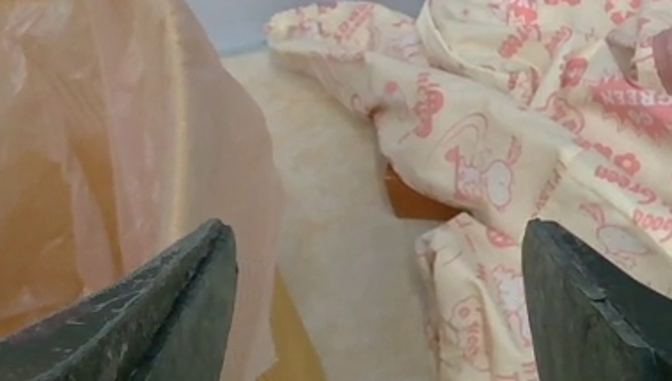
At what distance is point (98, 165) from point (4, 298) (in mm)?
101

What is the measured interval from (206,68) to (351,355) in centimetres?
29.5

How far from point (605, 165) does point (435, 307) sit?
0.456 ft

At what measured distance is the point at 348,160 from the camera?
0.612 m

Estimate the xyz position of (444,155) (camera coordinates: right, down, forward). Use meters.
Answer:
(0.070, -0.023, 0.491)

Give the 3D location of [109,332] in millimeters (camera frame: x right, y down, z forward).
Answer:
(-26, 16, 92)

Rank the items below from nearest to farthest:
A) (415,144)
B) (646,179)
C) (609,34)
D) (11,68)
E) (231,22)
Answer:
(11,68) < (646,179) < (415,144) < (609,34) < (231,22)

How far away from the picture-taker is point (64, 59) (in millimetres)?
344

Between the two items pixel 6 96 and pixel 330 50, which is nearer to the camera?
pixel 6 96

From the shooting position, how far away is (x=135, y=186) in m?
0.369

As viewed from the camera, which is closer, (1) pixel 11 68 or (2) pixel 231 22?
(1) pixel 11 68

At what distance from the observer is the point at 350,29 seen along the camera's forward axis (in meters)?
0.675

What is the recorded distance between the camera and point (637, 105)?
42.9 centimetres

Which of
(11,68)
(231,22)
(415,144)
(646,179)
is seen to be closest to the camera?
(11,68)

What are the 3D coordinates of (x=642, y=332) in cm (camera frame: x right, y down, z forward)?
(3.6, 1.7, 8.8)

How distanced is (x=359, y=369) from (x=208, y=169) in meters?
0.297

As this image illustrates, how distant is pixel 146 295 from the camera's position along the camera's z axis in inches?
4.15

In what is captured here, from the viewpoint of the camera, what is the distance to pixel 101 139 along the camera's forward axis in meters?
0.372

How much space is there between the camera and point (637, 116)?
17.16 inches

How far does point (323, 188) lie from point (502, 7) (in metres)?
0.197

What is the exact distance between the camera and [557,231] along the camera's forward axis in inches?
5.24

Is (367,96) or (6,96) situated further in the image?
(367,96)

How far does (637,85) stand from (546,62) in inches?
2.59
